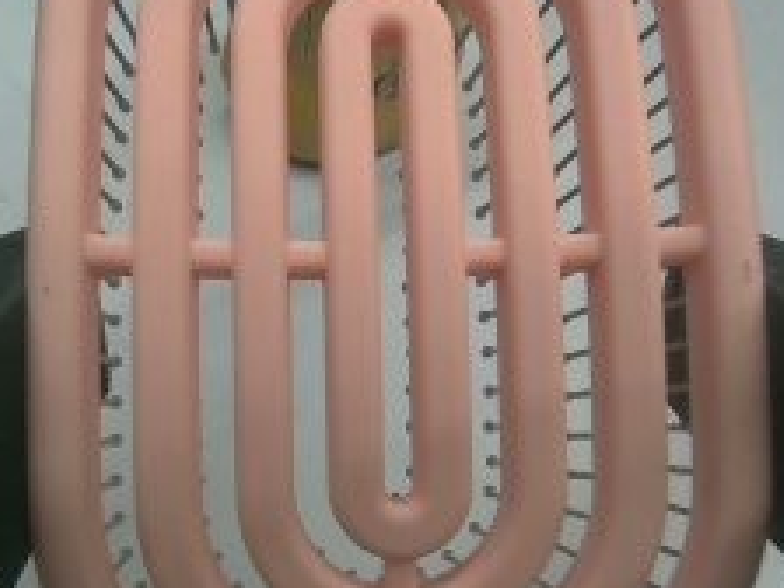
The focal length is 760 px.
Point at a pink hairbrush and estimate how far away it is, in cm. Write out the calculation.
Position in the image: (397, 526)
Opposite edges: (33, 315), (761, 315)
Size in pixels = 761 - 33 = 728 px
Physical size: about 7.1 cm
Distance from the camera = focal length * physical size / size in pixels = 760 * 7.1 / 728 = 7.4 cm
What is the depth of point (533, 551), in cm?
7.2
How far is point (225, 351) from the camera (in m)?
0.213
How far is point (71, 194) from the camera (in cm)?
7.4
